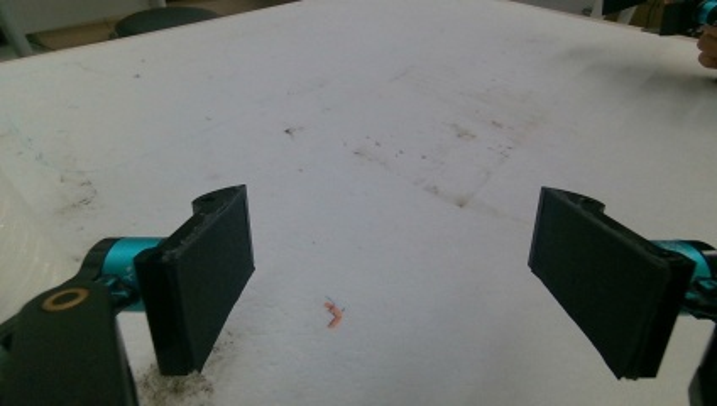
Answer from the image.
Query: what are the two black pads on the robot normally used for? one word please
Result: gripping
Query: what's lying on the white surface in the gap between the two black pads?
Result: a small orange scrap is lying on the white surface there.
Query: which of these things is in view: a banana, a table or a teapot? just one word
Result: table
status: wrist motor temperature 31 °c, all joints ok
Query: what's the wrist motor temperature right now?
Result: the wrist motor is at 31 °c.
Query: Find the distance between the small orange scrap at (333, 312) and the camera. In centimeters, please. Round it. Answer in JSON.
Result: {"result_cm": 14}
